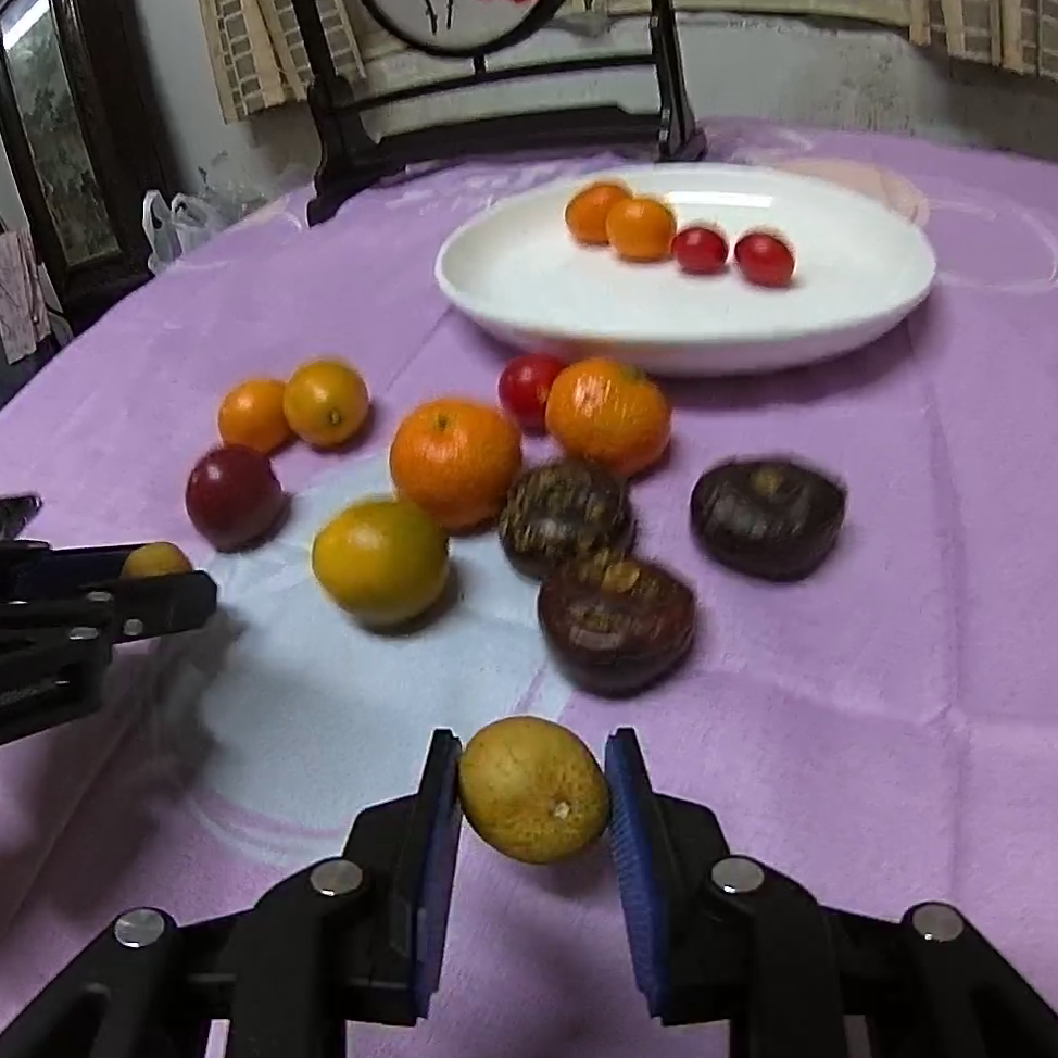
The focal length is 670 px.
Which sits closer to the frame's right border: the red cherry tomato at pixel (x=761, y=256) or the yellow fruit at pixel (x=532, y=791)?
1: the yellow fruit
2: the red cherry tomato
2: the red cherry tomato
If your eyes travel down the frame, which of the yellow fruit at pixel (x=532, y=791) or the red cherry tomato at pixel (x=761, y=256) is the final one they meet?
1: the yellow fruit
2: the red cherry tomato
1: the yellow fruit
If a depth map placed the yellow fruit at pixel (x=532, y=791) at the distance where the dark brown round fruit at pixel (x=767, y=516) really is, would the mapped distance for the yellow fruit at pixel (x=532, y=791) be too high or too low?
1: too low
2: too high
2: too high
From which side should air be blown at the dark brown round fruit at pixel (x=767, y=516) to move it toward the photo's middle, left or right?
1: right
2: left
1: right
Sorting items by how far they are from the camera, closest first, does the red cherry tomato at pixel (x=761, y=256) come after the yellow fruit at pixel (x=532, y=791)?
1: yes
2: no
1: yes
